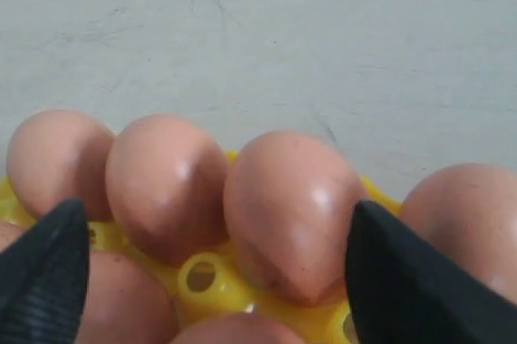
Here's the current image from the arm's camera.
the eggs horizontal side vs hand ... right
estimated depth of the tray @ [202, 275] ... 6.5 inches
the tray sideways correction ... left by 0.2 inches
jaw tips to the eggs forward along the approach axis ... 0.9 inches
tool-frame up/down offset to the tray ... down by 1.5 inches
